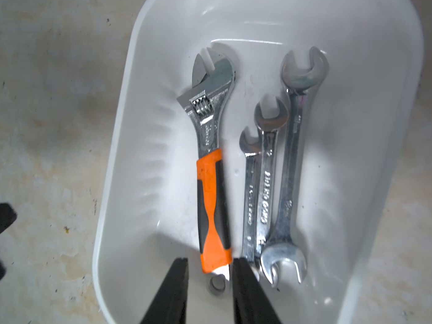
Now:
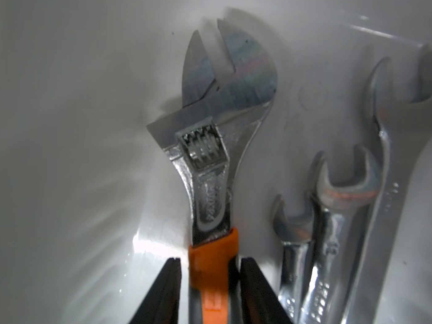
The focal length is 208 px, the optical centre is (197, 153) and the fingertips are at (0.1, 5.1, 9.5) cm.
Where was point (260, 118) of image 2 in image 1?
[227, 89]
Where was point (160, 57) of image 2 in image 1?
[182, 67]
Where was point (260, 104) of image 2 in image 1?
[227, 82]
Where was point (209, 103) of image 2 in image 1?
[204, 84]
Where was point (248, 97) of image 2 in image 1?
[222, 80]
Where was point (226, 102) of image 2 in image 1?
[212, 83]
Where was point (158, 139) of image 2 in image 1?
[181, 103]
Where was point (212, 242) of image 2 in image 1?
[207, 154]
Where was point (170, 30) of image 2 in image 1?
[187, 55]
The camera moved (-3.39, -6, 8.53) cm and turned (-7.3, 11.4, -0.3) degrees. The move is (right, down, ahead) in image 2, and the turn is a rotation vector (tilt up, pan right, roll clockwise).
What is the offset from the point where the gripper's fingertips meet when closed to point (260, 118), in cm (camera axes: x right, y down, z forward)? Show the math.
In image 1: (227, 89)
Lens distortion: small
With the camera's turn undone = (227, 89) rotated by (7.3, -11.4, 0.3) degrees = (186, 59)
Disparity in x = 186 - 260 = -74 px
Pixels from centre = 186 - 197 = -11 px
Depth = (focal length * move right - pixels from centre * move ahead) / disparity = (208 * (-3.39) - (-11) * 8.53) / (-74) = (-705.12 - (-93.83)) / (-74) = -611.29 / (-74) = 8.3 cm
Right of the camera = (x - centre x) * depth / focal length = (260 - 197) * 8.3 / 208 = 2.5 cm
Down from the camera = (y - centre y) * depth / focal length = (118 - 153) * 8.3 / 208 = -1.4 cm
Offset = (right, down, depth) - fingertips = (2.5, -1.4, 8.3) - (0.1, 5.1, 9.5) = (2.4, -6.5, -1.2) cm
If I closed now, would that point be between the fingertips? no
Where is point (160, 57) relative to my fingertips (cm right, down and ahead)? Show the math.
In image 1: (182, 67)
Lens distortion: small, but non-square pixels can throw off triangulation
Depth by eye ~ 9.4 cm
Right of the camera ~ -1.7 cm
Down from the camera ~ -4.1 cm
Offset = (right, down, depth) - fingertips = (-1.7, -4.1, 9.4) - (0.1, 5.1, 9.5) = (-1.8, -9.2, -0.1) cm
If I closed now, would that point be between the fingertips? no
